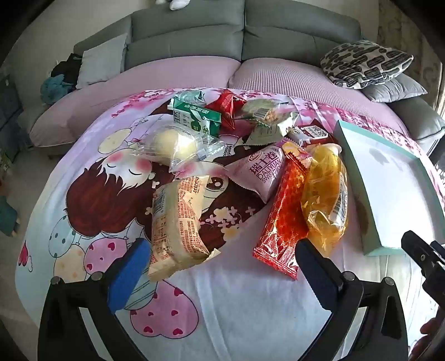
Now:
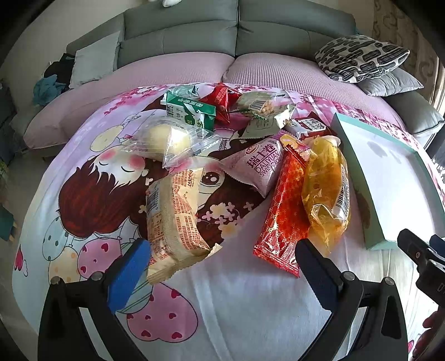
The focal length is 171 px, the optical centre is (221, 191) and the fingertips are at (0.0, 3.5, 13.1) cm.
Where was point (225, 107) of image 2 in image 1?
[231, 113]
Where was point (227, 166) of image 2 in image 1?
[231, 172]
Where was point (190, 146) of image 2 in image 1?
[196, 152]
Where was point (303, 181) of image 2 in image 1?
[303, 188]
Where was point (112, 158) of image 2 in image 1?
[120, 161]
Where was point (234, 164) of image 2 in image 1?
[237, 170]
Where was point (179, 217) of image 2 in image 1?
[182, 221]
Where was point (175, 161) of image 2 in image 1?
[181, 166]
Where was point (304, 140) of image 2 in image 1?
[306, 147]
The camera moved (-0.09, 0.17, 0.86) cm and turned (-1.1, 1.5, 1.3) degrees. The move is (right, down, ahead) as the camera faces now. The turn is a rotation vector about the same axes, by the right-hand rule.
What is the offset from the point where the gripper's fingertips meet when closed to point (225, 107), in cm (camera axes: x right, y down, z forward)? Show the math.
Same point in image 1: (231, 113)
Lens distortion: small
With the camera's turn undone = (231, 113) rotated by (1.1, -1.5, -1.3) degrees = (225, 109)
Shift in y = 109 - 107 = 2 px, too small to triangulate
Estimated depth ≈ 22.5 cm
Right of the camera ≈ 0.6 cm
Down from the camera ≈ -12.1 cm
Offset = (right, down, depth) - fingertips = (0.6, -12.1, 22.5) - (0.0, 3.5, 13.1) = (0.6, -15.6, 9.4) cm
If I closed now, would that point be between the fingertips? no
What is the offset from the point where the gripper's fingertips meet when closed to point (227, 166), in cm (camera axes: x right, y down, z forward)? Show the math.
Same point in image 1: (231, 172)
Lens distortion: small
With the camera's turn undone = (231, 172) rotated by (1.1, -1.5, -1.3) degrees = (226, 169)
Shift in y = 169 - 166 = 3 px, too small to triangulate
Estimated depth ≈ 18.2 cm
Right of the camera = (x - centre x) * depth / focal length = (227 - 221) * 18.2 / 171 = 0.6 cm
Down from the camera = (y - centre y) * depth / focal length = (166 - 191) * 18.2 / 171 = -2.7 cm
Offset = (right, down, depth) - fingertips = (0.6, -2.7, 18.2) - (0.0, 3.5, 13.1) = (0.6, -6.2, 5.1) cm
If I closed now, would that point be between the fingertips? no
